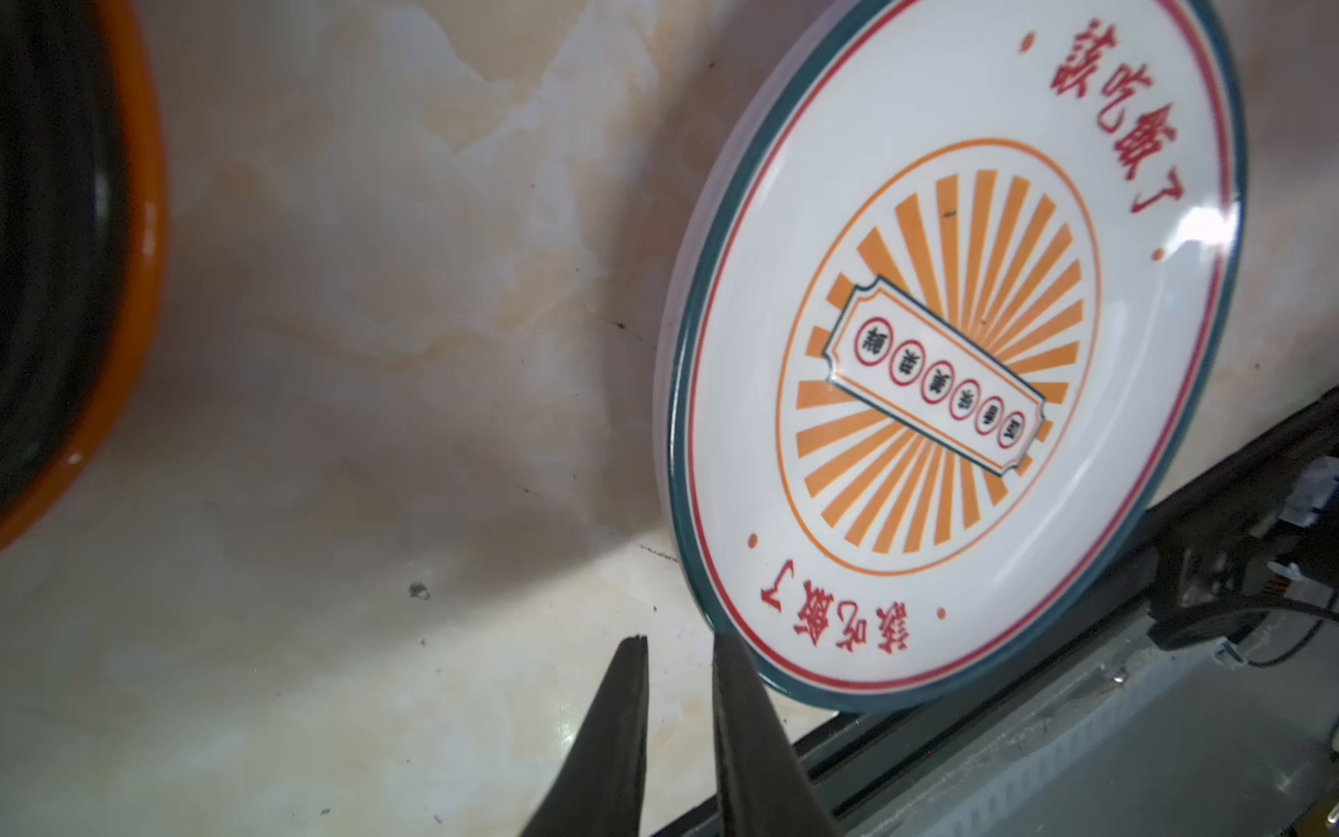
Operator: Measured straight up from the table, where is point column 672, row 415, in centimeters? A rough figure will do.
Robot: 2 cm.
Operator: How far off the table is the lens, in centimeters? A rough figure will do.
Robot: 10 cm.
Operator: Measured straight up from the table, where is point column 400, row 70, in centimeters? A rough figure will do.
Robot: 0 cm.
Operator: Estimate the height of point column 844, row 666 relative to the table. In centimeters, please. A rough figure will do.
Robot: 2 cm.
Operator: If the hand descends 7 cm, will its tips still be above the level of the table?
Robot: No.
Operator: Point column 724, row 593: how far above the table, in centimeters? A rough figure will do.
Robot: 2 cm.
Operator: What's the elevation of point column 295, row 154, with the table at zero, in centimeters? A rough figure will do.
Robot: 0 cm.
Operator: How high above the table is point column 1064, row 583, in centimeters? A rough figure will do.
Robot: 2 cm.
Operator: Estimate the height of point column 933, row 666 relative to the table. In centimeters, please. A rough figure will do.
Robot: 2 cm.
